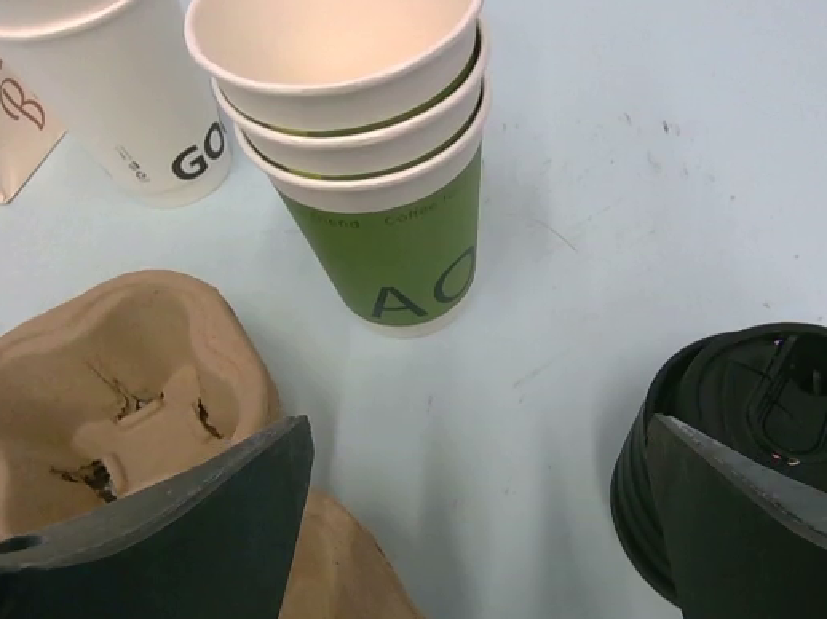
fingertips → the lidless white cup at x=308, y=53 (cm)	15.9
gripper advance needed to reach the green cup at x=390, y=236 (cm)	8.9
the green cup at x=390, y=236 left-right relation to gripper	left
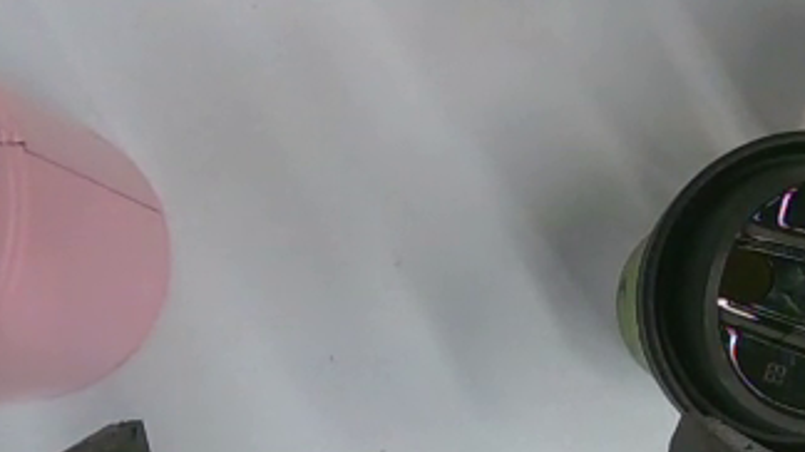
fingertips → the pink stick-filled cup at x=63, y=294 (cm)	15.4
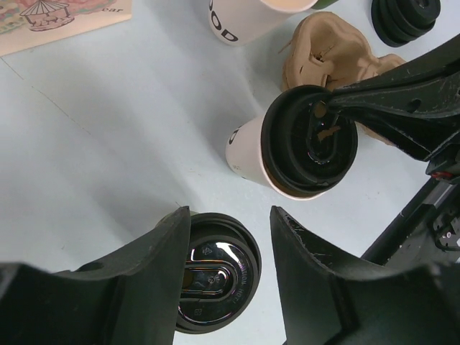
fingertips → the lidless white cup at x=238, y=21 (cm)	19.9
